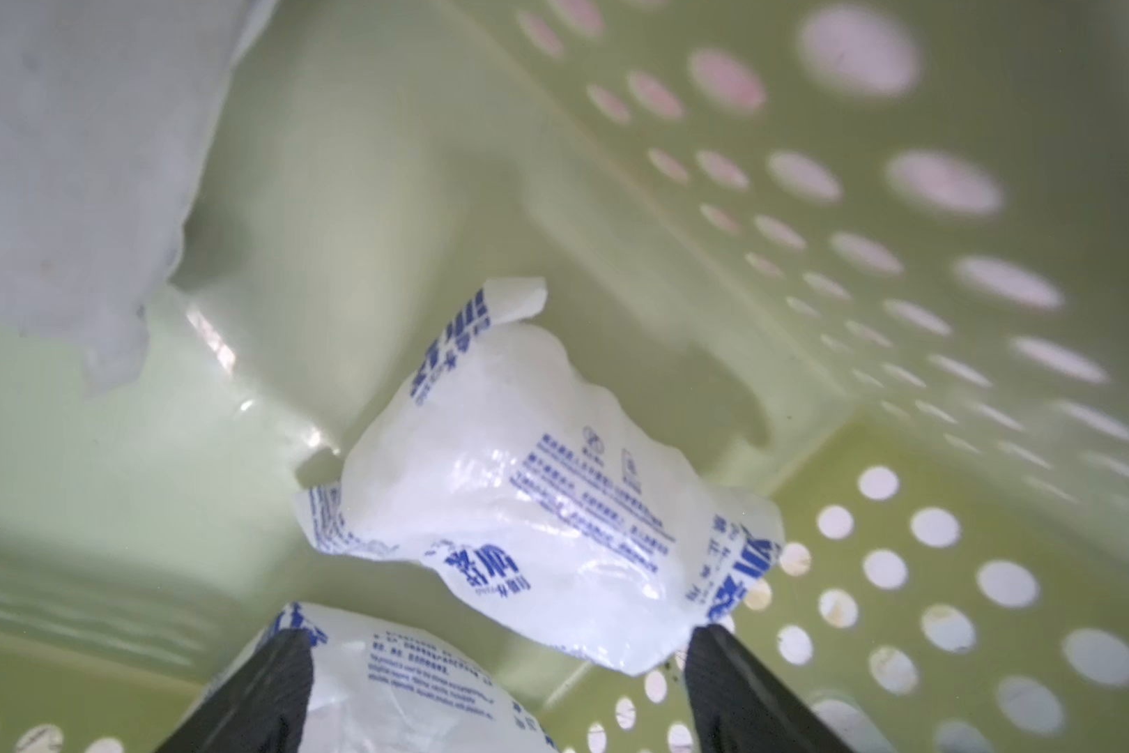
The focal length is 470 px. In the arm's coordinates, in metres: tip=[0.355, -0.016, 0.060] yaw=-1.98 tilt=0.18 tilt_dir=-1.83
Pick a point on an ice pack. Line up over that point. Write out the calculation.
Ice pack: at (527, 516)
Going straight down, the gripper lands at: (486, 581)
Error right in the image ≈ 0.008 m
Error up in the image ≈ 0.023 m
Image right, in the arm's axes = (cos(yaw), sin(yaw)) = (cos(-1.98), sin(-1.98)) = (-0.398, -0.917)
Image up, in the arm's axes = (-sin(yaw), cos(yaw)) = (0.917, -0.398)
Move = error right · image right + error up · image up = 0.008 · (-0.398, -0.917) + 0.023 · (0.917, -0.398) = (0.018, -0.016) m
Target = tip + move = (0.355, -0.016) + (0.018, -0.016) = (0.373, -0.032) m
Distance to move = √(0.018² + (-0.016)²) = 0.024 m
Lined up already (within 0.02 m)? 0.024 ≥ 0.02, so no
